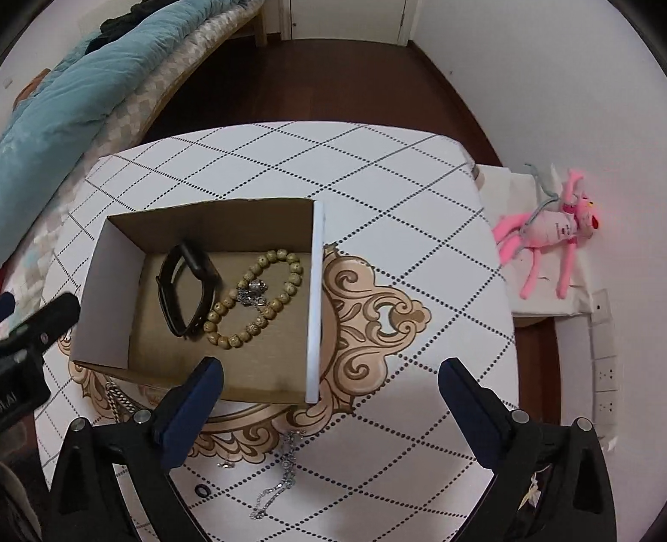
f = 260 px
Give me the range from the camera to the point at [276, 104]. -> Around 97 cm.
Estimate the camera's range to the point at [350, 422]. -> Around 17 cm.
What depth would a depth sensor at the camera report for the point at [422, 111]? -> Around 102 cm.
